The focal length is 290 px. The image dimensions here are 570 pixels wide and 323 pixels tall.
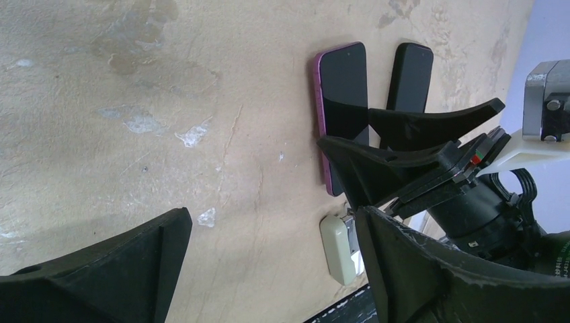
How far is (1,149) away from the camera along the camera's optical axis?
0.474 ft

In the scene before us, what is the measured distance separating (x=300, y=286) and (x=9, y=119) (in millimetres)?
302

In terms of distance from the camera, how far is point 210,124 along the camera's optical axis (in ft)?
0.70

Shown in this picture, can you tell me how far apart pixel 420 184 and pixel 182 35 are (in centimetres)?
18.5

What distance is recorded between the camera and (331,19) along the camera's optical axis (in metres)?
0.26

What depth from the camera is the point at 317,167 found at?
307 mm

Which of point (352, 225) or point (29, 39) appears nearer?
point (29, 39)

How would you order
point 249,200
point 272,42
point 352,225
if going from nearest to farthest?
point 272,42
point 249,200
point 352,225

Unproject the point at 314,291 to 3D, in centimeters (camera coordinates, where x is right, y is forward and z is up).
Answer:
(3.3, 36.6, -16.1)

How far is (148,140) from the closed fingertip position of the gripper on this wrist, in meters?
0.10

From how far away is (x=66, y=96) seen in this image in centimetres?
15.6

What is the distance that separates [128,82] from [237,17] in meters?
0.09

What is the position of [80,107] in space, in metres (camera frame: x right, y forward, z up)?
(-0.118, 0.161, 0.032)

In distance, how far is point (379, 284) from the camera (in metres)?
0.12

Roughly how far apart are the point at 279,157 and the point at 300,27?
0.11m

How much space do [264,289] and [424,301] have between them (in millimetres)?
249

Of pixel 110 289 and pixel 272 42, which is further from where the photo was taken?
pixel 272 42

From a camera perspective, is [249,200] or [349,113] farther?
[349,113]

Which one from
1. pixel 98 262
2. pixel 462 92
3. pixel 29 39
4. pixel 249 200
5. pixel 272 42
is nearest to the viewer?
pixel 98 262

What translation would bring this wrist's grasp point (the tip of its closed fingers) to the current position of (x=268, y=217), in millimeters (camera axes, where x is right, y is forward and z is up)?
(-12, 131, -26)

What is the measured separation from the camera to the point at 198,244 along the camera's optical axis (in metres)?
0.23

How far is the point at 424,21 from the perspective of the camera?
36.7 cm

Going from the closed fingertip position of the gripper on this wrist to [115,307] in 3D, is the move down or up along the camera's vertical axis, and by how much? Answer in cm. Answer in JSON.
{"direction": "down", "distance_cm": 1.8}

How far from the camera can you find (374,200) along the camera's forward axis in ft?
0.78

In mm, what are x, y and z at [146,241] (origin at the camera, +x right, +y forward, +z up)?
(-51, 103, -28)

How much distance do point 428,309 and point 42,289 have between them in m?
0.09

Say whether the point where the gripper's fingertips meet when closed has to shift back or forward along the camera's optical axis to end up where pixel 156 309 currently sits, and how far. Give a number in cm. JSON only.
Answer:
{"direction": "back", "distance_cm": 3.8}
